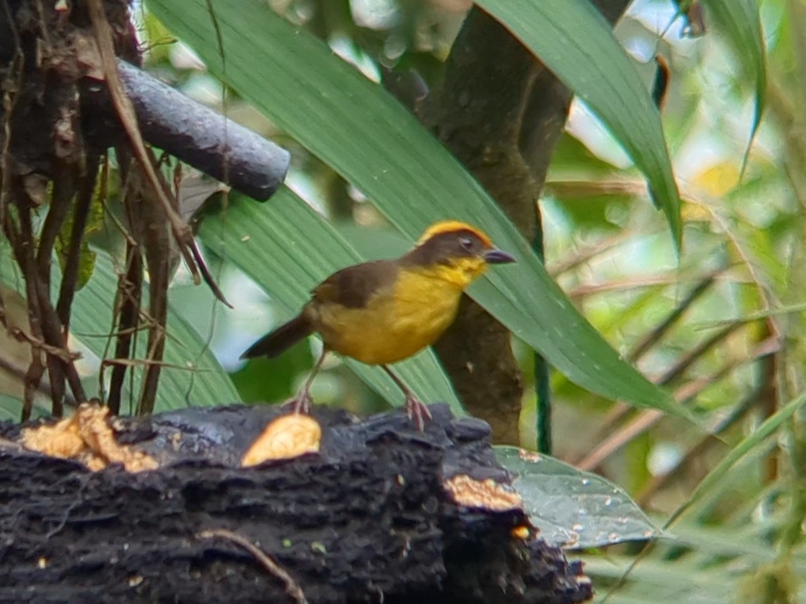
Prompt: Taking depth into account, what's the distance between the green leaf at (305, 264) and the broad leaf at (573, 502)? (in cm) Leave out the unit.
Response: 21

